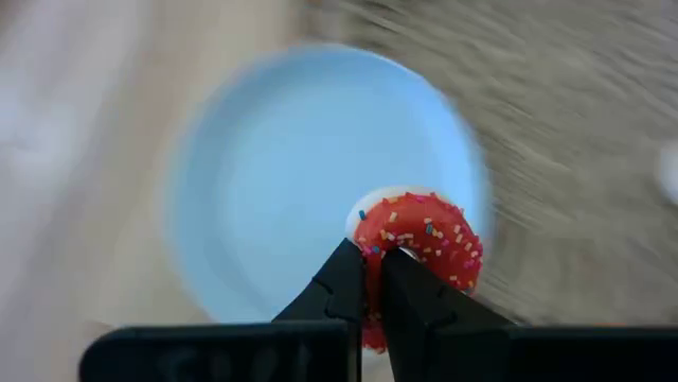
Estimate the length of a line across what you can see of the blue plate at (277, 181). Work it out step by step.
Actual size ~ 18.5 cm
Edges: (166, 221), (461, 124)
Size in pixels = sqrt((461 - 166)**2 + (221 - 124)**2) = 311 px
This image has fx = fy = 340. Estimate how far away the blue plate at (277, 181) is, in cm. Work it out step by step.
Depth = focal length * actual size / size in pixels = 340 * 18.5 / 311 = 20.2 cm
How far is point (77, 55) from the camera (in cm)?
23.7
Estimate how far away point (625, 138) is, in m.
0.23
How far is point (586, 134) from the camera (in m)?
0.23
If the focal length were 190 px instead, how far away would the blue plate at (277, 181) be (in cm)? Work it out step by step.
Depth = focal length * actual size / size in pixels = 190 * 18.5 / 311 = 11.3 cm
